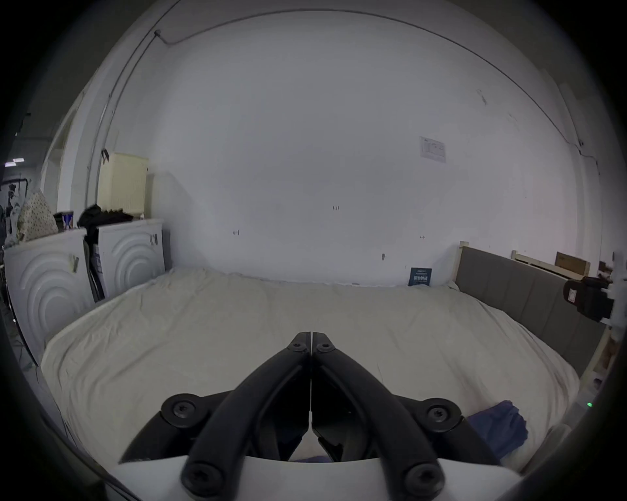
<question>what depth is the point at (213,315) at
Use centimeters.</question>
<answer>61.1 centimeters.</answer>
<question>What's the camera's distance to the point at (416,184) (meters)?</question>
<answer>1.059 meters.</answer>
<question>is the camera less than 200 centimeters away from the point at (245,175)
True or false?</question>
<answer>True.</answer>
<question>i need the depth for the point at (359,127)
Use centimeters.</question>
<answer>100.2 centimeters.</answer>
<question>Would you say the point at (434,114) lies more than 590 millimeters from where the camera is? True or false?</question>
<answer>True.</answer>
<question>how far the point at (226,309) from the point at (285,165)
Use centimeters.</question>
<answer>88.4 centimeters.</answer>
